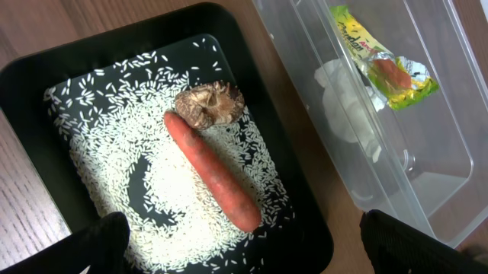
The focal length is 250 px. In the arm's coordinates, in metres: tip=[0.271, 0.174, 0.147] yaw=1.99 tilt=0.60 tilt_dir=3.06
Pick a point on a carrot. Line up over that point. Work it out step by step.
Carrot: pixel (213, 175)
Going straight down, the gripper lands at: (194, 180)
Offset right in the image ≈ 0.014 m
Offset up in the image ≈ 0.008 m
Image right, in the arm's axes = (cos(yaw), sin(yaw)) = (cos(1.99), sin(1.99)) = (-0.407, 0.913)
Image up, in the arm's axes = (-sin(yaw), cos(yaw)) = (-0.913, -0.407)
Move = offset right * image right + offset up * image up = 0.014 * (-0.407, 0.913) + 0.008 * (-0.913, -0.407) = (-0.013, 0.010) m
Target = tip + move = (0.271, 0.174) + (-0.013, 0.010) = (0.258, 0.184) m
Length of the move = sqrt((-0.013)^2 + 0.010^2) = 0.016 m
Lined up before the move (within 0.02 m)? 0.016 < 0.02, so yes
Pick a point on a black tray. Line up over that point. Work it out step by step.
Black tray: pixel (30, 76)
Going straight down, the gripper lands at: (194, 180)
Offset right in the image ≈ -0.129 m
Offset up in the image ≈ 0.085 m
Image right, in the arm's axes = (cos(yaw), sin(yaw)) = (cos(1.99), sin(1.99)) = (-0.407, 0.913)
Image up, in the arm's axes = (-sin(yaw), cos(yaw)) = (-0.913, -0.407)
Move = offset right * image right + offset up * image up = -0.129 * (-0.407, 0.913) + 0.085 * (-0.913, -0.407) = (-0.025, -0.152) m
Target = tip + move = (0.271, 0.174) + (-0.025, -0.152) = (0.246, 0.022) m
Length of the move = sqrt((-0.025)^2 + (-0.152)^2) = 0.154 m
Lined up before the move (within 0.02 m)? 0.154 >= 0.02, so no
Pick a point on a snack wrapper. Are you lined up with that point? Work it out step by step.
Snack wrapper: pixel (389, 72)
Going straight down, the gripper lands at: (194, 180)
Offset right in the image ≈ 0.174 m
Offset up in the image ≈ 0.108 m
Image right, in the arm's axes = (cos(yaw), sin(yaw)) = (cos(1.99), sin(1.99)) = (-0.407, 0.913)
Image up, in the arm's axes = (-sin(yaw), cos(yaw)) = (-0.913, -0.407)
Move = offset right * image right + offset up * image up = 0.174 * (-0.407, 0.913) + 0.108 * (-0.913, -0.407) = (-0.169, 0.115) m
Target = tip + move = (0.271, 0.174) + (-0.169, 0.115) = (0.102, 0.289) m
Length of the move = sqrt((-0.169)^2 + 0.115^2) = 0.204 m
Lined up (within 0.02 m)? 0.204 >= 0.02, so no
